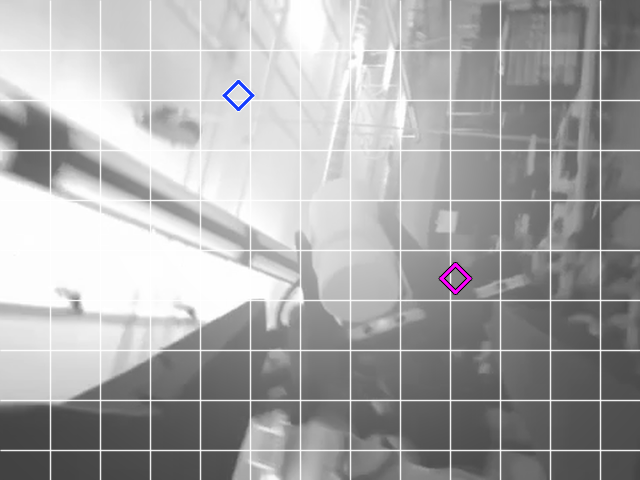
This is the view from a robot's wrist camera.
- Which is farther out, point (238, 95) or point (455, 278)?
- point (238, 95)
